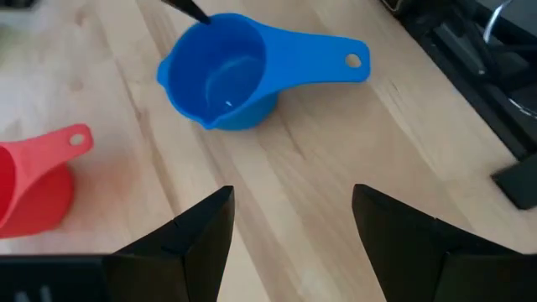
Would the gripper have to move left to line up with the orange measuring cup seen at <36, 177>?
yes
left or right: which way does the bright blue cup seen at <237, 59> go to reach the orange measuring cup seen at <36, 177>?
left
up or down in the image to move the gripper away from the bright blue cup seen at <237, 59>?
down
